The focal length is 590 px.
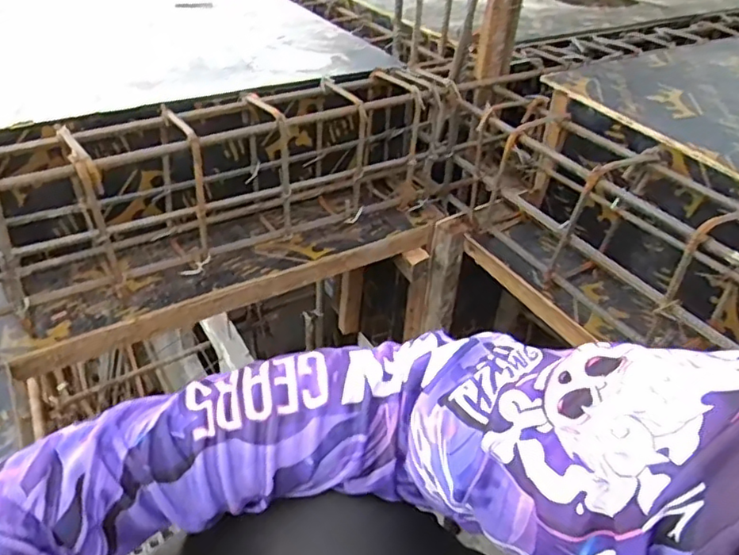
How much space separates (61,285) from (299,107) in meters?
0.545

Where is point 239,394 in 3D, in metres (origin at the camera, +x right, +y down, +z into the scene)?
(-0.065, 0.058, 0.296)

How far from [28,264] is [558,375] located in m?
1.049

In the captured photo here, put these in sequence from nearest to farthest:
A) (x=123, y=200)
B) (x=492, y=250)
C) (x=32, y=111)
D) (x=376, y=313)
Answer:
1. (x=32, y=111)
2. (x=123, y=200)
3. (x=492, y=250)
4. (x=376, y=313)

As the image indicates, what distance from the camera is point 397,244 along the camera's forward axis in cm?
121.9

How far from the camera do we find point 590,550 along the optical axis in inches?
8.35

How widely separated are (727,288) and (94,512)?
3.300ft

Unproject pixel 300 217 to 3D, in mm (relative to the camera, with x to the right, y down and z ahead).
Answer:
(-151, -131, 1289)

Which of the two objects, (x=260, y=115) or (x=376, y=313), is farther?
(x=376, y=313)

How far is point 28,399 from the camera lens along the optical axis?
93.60 inches

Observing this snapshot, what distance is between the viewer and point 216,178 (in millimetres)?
1134

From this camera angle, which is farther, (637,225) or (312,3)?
(312,3)

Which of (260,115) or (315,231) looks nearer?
(260,115)

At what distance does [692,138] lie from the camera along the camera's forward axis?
1.017 metres

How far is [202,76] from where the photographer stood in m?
1.105

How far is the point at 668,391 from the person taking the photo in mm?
199

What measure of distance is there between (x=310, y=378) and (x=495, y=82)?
112.8 centimetres

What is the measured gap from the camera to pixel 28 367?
0.909 meters

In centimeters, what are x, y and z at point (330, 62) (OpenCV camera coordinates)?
(-8.6, -47.2, 127.8)

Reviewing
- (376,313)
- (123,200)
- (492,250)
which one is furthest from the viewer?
(376,313)

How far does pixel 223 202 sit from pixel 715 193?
33.42 inches

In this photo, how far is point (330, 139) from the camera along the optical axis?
48.53 inches

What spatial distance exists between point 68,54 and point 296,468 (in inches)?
48.67
